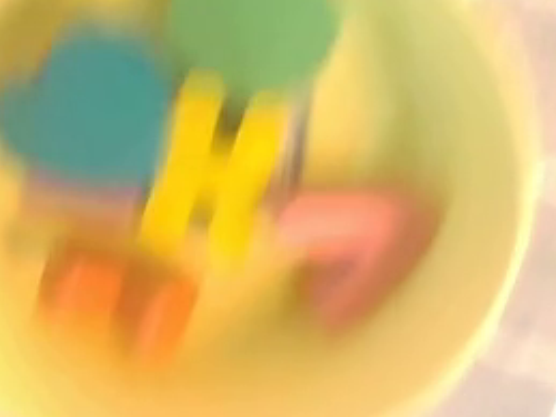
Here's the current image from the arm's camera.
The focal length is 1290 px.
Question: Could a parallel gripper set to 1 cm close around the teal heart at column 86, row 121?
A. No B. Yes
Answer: A. No

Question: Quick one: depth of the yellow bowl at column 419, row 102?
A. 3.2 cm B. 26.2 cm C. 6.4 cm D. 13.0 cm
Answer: B. 26.2 cm

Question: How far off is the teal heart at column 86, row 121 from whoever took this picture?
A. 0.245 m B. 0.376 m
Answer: A. 0.245 m

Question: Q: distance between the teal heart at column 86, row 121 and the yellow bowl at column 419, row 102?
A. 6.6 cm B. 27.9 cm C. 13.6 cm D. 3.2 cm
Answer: A. 6.6 cm

